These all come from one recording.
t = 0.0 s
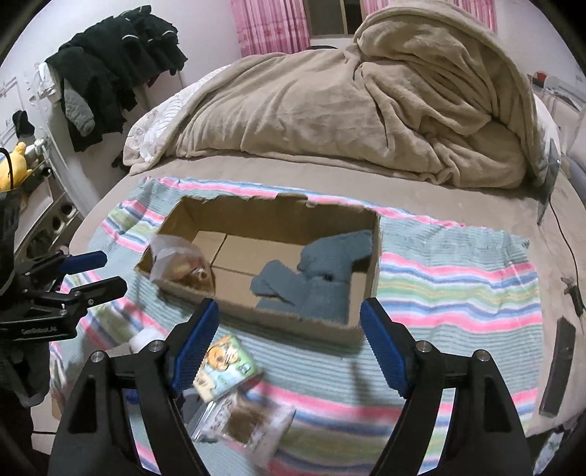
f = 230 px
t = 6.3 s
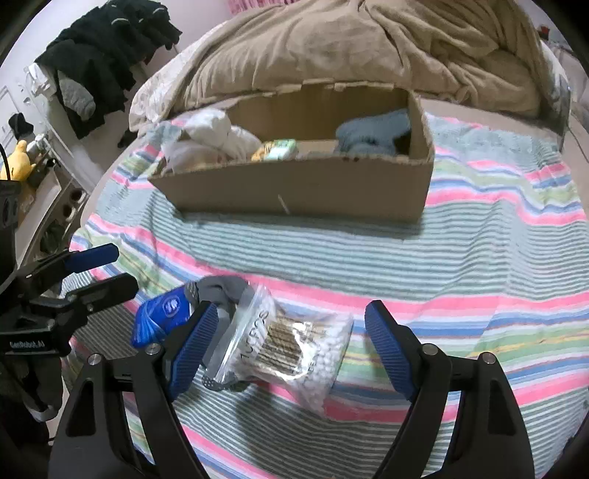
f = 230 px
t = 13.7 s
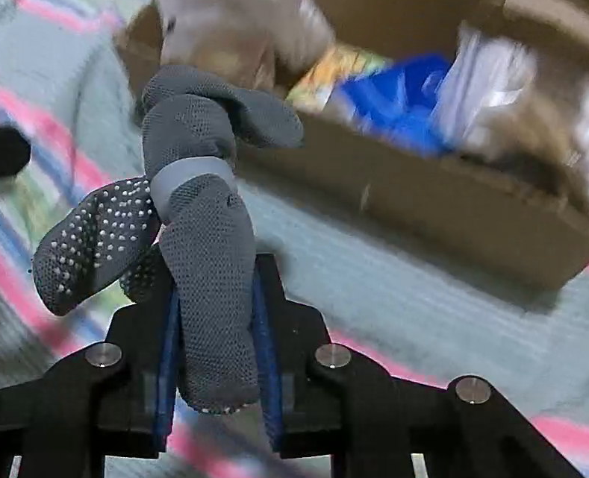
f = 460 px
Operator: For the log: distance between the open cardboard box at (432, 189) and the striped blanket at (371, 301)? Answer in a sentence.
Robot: It comes to 6.0 centimetres.
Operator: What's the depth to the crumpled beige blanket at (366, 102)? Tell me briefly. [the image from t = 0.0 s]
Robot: 36.3 centimetres from the camera.
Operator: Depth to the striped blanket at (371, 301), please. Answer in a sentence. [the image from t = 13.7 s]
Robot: Its depth is about 21.2 centimetres.
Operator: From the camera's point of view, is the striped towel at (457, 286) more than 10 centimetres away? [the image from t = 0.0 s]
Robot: yes
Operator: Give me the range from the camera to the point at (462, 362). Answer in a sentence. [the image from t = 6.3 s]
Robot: It's about 6.1 centimetres away.
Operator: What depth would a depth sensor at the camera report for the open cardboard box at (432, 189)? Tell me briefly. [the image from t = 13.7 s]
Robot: 18.2 centimetres or so.
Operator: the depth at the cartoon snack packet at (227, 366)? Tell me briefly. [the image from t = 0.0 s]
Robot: Somewhere near 17.6 centimetres.
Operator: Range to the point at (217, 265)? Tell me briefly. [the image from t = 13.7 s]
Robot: Looks like 10.6 centimetres.
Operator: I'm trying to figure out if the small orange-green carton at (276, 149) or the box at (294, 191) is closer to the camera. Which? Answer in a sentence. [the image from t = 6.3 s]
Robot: It's the box.
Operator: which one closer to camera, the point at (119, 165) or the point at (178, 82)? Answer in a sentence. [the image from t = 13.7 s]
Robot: The point at (178, 82) is in front.
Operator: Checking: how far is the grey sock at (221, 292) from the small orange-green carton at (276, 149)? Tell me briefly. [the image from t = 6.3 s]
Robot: Just about 14.0 centimetres.
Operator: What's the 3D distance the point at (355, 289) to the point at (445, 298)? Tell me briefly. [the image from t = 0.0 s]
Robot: ~10.9 centimetres
